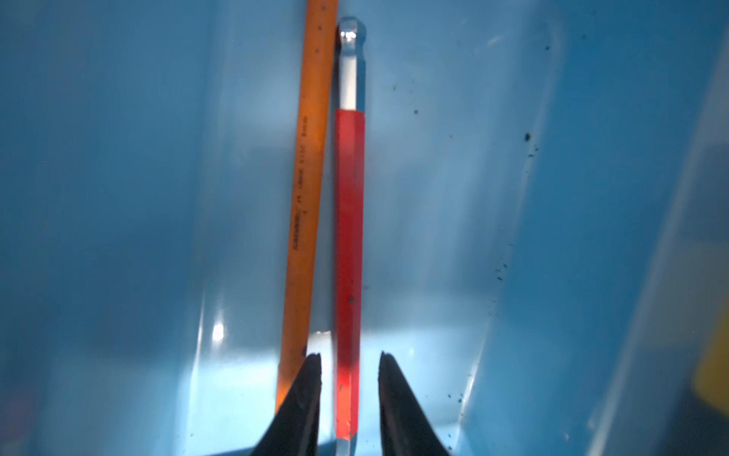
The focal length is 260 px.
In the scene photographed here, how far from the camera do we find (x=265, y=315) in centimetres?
10.4

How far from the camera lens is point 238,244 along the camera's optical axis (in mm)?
96

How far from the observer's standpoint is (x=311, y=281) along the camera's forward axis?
0.10 m

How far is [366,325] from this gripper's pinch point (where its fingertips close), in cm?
2.4

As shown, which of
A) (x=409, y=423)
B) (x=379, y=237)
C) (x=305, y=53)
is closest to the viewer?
(x=409, y=423)

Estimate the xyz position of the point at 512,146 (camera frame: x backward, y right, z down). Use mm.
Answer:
(-117, 74, -33)

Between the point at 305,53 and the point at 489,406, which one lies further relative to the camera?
the point at 489,406

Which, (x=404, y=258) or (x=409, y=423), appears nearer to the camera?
(x=409, y=423)

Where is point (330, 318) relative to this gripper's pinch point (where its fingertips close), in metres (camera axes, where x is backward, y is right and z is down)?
(-0.016, -0.008, -0.012)

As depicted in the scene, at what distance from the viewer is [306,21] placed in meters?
0.09

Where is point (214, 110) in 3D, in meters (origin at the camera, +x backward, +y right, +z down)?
(-0.086, -0.046, -0.035)

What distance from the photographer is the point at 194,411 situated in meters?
0.10

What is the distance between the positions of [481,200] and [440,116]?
4.1 cm

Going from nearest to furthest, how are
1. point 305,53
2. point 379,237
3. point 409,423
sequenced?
point 409,423
point 305,53
point 379,237

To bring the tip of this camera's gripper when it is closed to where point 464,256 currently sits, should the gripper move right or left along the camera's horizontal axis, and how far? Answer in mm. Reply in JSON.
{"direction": "right", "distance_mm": 55}

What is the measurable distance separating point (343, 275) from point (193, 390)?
0.07 metres

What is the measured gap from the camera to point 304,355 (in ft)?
0.33

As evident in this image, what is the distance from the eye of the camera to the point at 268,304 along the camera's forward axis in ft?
0.34

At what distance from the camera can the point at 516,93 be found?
11.3cm

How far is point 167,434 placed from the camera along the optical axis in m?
0.10

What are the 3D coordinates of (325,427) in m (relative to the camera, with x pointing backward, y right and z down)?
(-0.118, -0.012, 0.089)

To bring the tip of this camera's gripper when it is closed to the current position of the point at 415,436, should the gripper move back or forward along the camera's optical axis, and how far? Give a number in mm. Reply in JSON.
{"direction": "back", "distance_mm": 36}

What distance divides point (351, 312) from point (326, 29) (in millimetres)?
97

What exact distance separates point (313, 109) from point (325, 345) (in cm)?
9.0

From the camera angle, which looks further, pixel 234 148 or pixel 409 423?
pixel 234 148

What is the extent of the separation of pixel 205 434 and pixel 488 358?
13.5 cm

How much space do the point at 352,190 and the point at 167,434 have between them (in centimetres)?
11.1
